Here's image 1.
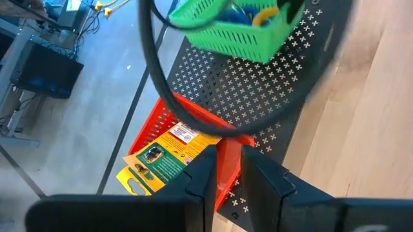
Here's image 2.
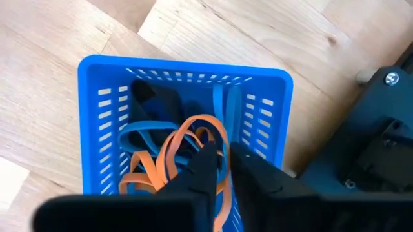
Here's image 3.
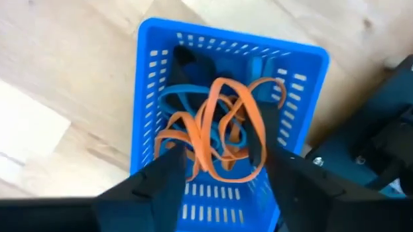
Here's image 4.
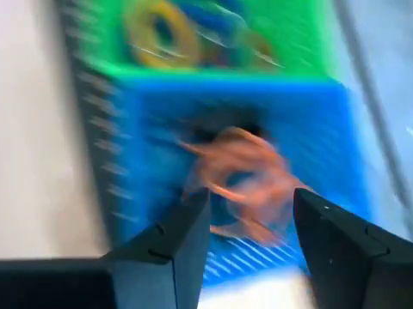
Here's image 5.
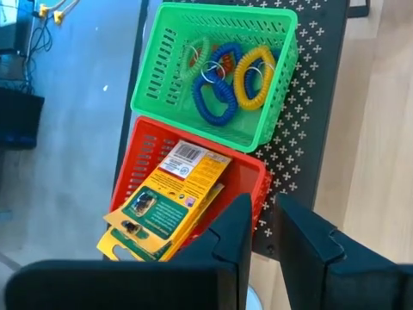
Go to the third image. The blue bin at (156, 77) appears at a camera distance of 0.5 ft.
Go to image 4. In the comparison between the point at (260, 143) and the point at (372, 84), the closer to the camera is the point at (260, 143).
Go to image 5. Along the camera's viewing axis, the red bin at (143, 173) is 1.0 ft out.
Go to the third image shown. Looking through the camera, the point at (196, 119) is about 0.5 ft away.
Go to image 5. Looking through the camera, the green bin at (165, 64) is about 1.0 ft away.
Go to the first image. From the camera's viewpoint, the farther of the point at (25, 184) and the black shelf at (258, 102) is the point at (25, 184).
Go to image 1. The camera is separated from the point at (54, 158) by 7.4 ft.
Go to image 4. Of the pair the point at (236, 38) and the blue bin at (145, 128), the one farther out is the point at (236, 38).
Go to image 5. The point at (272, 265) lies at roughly 1.3 ft from the camera.
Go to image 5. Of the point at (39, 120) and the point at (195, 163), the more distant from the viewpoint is the point at (39, 120).
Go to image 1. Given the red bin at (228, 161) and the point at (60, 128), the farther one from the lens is the point at (60, 128).
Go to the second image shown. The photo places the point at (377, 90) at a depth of 0.5 ft.
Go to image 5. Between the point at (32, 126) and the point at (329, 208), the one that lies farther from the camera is the point at (32, 126).
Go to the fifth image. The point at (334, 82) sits 0.8 ft from the camera.
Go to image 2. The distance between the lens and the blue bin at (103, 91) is 0.4 ft.
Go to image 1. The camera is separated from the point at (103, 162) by 6.1 ft.
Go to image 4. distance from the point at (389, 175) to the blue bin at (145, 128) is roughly 1.8 ft
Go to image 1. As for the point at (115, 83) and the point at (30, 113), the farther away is the point at (30, 113).
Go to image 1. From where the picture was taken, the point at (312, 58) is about 0.9 ft away.
